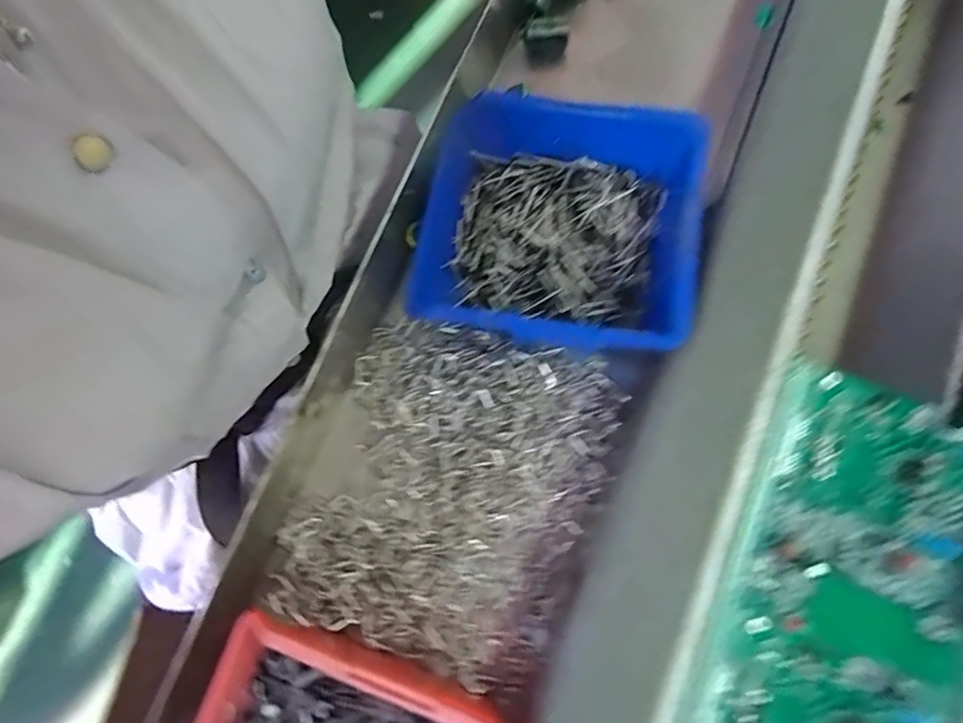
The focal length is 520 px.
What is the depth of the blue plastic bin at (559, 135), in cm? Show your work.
Edges: (421, 221), (701, 221)
Physical size ≈ 14.3 cm
Apparent size = 701 − 421 = 280 px
Depth = focal length × physical size / apparent size = 520 × 14.3 / 280 = 26.6 cm
